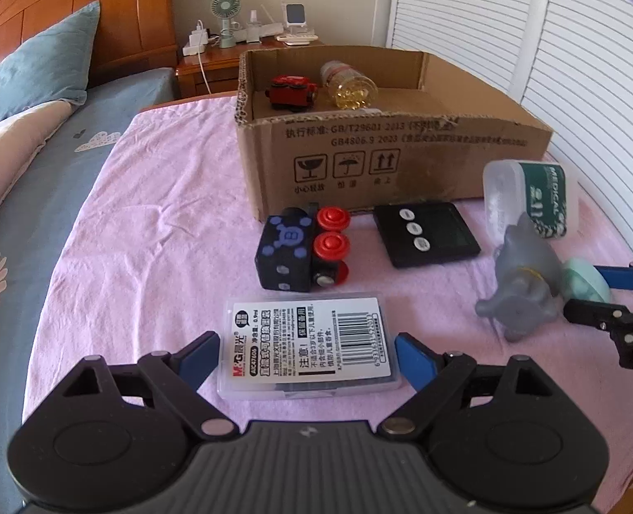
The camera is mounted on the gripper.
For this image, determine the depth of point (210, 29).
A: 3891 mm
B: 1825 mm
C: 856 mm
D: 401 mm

C

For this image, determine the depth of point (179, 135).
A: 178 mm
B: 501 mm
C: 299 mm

C

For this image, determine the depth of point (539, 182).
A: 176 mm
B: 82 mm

A

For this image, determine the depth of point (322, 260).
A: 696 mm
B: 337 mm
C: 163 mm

C

